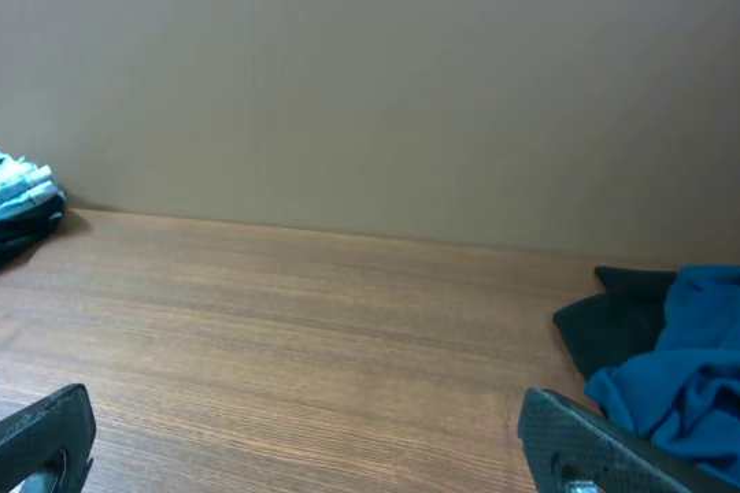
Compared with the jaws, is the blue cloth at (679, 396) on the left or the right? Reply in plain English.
Relative to the gripper, the blue cloth at (679, 396) is on the right.
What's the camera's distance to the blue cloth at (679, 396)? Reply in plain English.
The range from the camera to the blue cloth at (679, 396) is 27.2 cm.
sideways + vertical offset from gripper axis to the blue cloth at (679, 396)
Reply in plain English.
In gripper coordinates, pointing the fingers straight at the blue cloth at (679, 396) calls for a shift of 22.3 cm to the right and 12.7 cm down.
